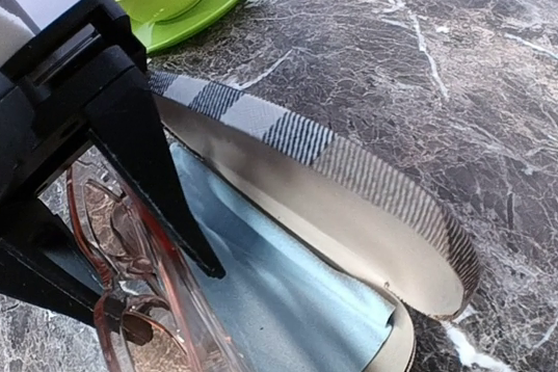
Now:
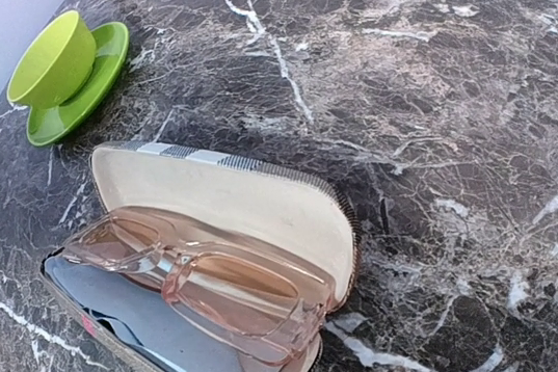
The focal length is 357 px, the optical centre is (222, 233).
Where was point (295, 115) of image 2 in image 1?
[430, 88]
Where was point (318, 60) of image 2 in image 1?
[459, 46]
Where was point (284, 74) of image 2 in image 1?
[422, 48]
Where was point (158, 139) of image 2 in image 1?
[269, 74]
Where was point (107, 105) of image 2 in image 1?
[213, 32]
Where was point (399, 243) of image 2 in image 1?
[521, 242]
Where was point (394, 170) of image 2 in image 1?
[524, 170]
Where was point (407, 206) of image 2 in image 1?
[533, 208]
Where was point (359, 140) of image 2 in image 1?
[493, 131]
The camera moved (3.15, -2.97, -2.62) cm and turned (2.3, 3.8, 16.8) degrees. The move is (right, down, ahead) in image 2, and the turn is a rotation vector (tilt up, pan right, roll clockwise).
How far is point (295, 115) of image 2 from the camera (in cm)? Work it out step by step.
In image 1: (430, 88)
Lens distortion: too large to triangulate
Depth: about 18.8 cm
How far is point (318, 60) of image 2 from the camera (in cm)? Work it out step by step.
In image 1: (459, 46)
Lens distortion: too large to triangulate
Depth: about 19.2 cm
